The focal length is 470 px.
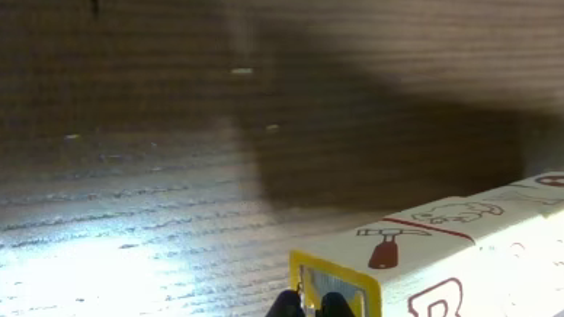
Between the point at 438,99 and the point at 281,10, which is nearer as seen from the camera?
the point at 281,10

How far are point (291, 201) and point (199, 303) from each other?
3.9cm

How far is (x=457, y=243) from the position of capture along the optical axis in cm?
10.6

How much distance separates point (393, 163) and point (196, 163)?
0.063 metres

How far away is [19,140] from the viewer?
111mm

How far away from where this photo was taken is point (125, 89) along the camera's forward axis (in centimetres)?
11.6

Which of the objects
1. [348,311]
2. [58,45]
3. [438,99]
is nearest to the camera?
[348,311]

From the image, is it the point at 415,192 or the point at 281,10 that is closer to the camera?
the point at 281,10

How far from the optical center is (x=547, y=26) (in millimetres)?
162

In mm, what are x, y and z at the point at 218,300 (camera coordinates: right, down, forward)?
(-18, 41, 140)

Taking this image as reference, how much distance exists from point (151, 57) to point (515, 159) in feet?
0.439

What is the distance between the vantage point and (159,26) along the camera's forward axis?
0.115m

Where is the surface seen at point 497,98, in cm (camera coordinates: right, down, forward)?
(7.6, -2.1, 16.2)

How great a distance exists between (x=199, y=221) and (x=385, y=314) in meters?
0.060

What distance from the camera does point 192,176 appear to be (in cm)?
12.8

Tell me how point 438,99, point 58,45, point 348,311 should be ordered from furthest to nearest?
point 438,99
point 58,45
point 348,311

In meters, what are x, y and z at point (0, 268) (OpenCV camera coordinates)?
(-0.066, 0.026, 0.116)

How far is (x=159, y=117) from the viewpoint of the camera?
121mm

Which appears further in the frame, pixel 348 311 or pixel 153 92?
pixel 153 92

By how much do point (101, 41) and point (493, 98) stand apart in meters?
0.126

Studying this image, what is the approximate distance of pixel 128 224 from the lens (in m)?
0.125

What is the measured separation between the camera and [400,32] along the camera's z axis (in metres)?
0.140
